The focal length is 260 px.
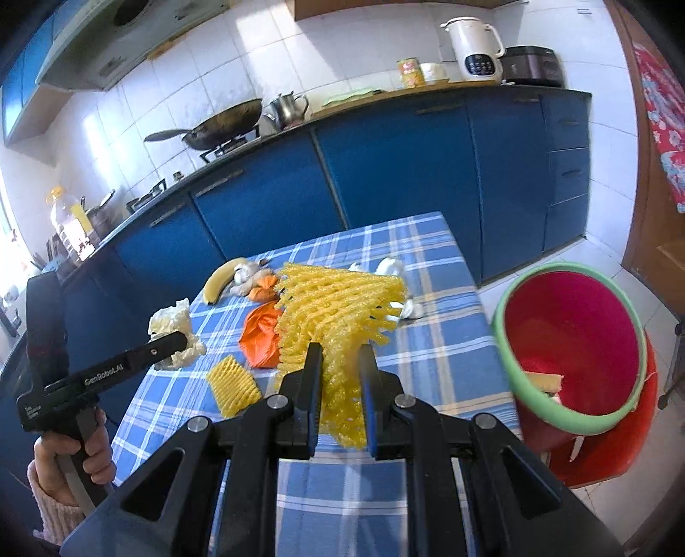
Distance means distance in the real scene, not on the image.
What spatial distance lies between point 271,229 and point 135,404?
22.59 inches

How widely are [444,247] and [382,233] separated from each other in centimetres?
13.5

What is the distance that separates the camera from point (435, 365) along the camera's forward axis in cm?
24.2

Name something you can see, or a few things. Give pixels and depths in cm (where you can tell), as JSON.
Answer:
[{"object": "crinkly orange plastic bag", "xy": [259, 339], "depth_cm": 33.2}, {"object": "yellow foam fruit net", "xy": [338, 317]}]

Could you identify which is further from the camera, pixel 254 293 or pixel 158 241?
pixel 158 241

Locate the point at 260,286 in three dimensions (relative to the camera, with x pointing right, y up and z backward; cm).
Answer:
(-14.6, -0.5, -46.2)

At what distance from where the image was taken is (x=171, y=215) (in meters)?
0.645

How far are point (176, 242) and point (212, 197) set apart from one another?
7.72 inches

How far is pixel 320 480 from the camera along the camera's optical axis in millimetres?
182

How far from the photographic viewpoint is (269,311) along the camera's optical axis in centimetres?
34.4

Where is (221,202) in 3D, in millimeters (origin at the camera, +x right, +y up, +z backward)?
(-333, 230, -660)

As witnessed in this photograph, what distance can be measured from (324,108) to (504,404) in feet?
3.699

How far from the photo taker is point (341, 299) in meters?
0.133

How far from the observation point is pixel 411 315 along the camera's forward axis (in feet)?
0.967

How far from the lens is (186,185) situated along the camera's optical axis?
2.001 ft

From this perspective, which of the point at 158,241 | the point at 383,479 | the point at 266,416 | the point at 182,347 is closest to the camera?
the point at 266,416

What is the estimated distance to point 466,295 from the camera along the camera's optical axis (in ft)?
0.973

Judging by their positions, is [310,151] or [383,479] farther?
[310,151]
